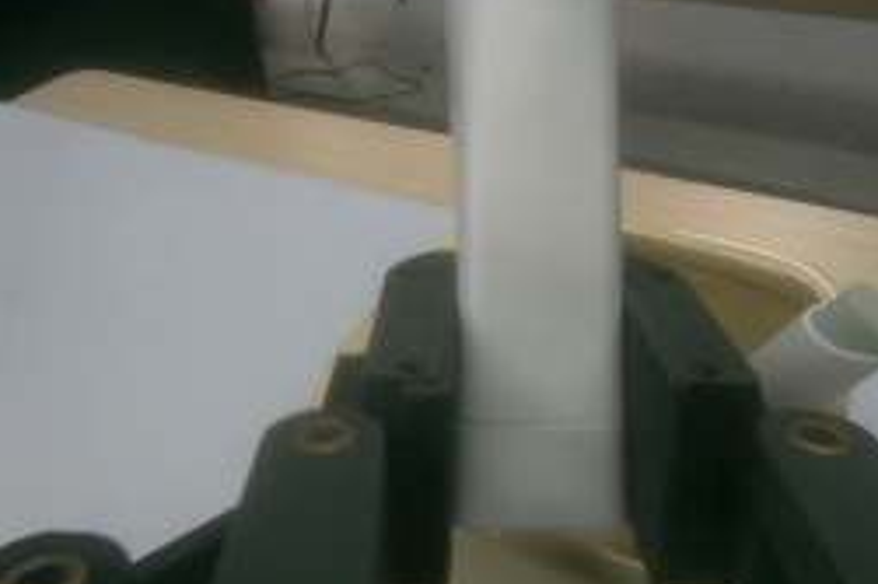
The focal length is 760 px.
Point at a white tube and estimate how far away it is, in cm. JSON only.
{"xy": [841, 340], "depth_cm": 10.7}
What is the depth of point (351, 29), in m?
2.293
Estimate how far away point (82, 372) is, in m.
0.306
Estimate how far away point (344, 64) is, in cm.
210.5
